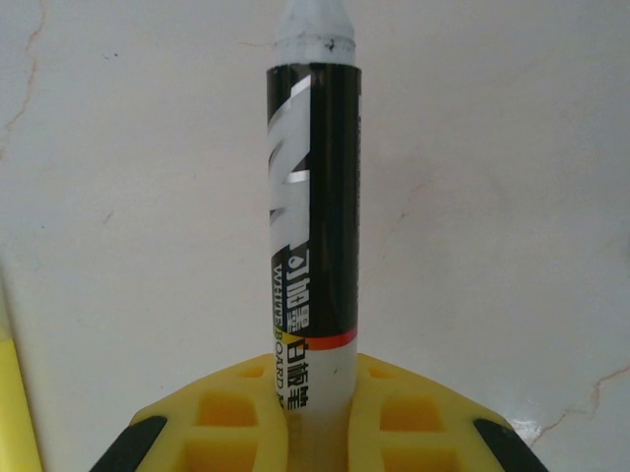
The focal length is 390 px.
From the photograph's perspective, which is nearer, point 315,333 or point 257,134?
point 315,333

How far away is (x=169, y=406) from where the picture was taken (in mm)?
67

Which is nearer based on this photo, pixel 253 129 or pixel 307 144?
pixel 307 144

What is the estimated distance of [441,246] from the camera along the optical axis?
141 mm

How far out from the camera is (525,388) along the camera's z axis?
0.464 feet

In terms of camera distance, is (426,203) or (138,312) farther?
(138,312)

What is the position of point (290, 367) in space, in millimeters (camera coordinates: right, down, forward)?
(-4, 23, 69)

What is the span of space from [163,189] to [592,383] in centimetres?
17.8

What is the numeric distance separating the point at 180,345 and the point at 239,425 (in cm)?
10.5

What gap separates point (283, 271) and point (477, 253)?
3.82 inches

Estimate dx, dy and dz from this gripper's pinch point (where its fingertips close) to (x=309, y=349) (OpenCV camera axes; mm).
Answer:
(-2, -14, -27)

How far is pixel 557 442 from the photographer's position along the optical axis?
14.2 cm

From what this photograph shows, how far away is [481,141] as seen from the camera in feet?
0.441

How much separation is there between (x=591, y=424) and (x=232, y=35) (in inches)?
7.70

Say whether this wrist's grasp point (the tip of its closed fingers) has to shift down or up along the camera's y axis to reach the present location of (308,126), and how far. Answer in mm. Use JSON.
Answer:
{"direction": "up", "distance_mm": 51}

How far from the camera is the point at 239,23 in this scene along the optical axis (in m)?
0.146

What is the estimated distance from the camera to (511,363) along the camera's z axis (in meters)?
0.141

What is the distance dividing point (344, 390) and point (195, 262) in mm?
107

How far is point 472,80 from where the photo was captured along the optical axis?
0.133 m

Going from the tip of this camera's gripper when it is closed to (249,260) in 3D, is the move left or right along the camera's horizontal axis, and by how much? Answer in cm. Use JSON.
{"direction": "left", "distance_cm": 2.7}

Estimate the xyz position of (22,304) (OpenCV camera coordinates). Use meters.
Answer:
(-0.137, 0.032, 0.180)

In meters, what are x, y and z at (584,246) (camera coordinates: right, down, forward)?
(0.094, 0.004, 0.132)

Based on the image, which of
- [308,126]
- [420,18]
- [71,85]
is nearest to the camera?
[308,126]

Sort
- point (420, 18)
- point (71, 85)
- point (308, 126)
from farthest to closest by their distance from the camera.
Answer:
point (71, 85)
point (420, 18)
point (308, 126)

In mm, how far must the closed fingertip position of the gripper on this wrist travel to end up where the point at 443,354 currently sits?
71

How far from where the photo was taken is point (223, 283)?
159 mm

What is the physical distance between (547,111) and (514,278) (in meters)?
0.058
